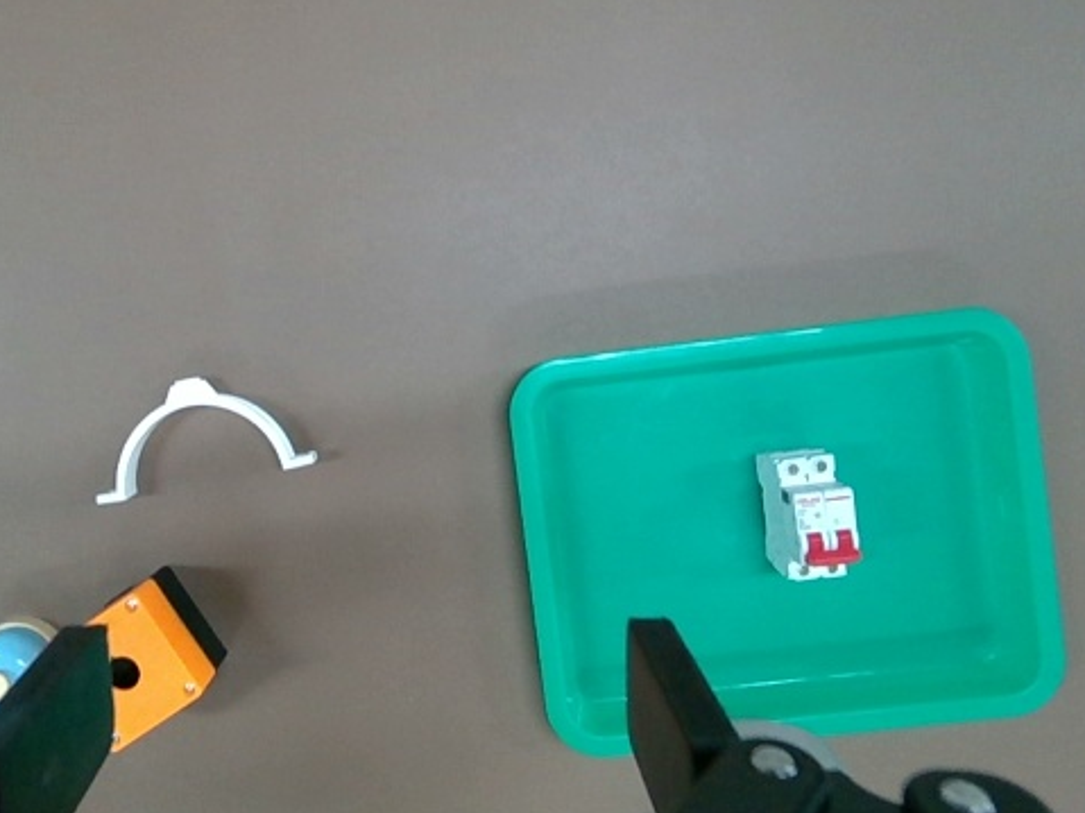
The green plastic tray is approximately 32.9 cm in width.
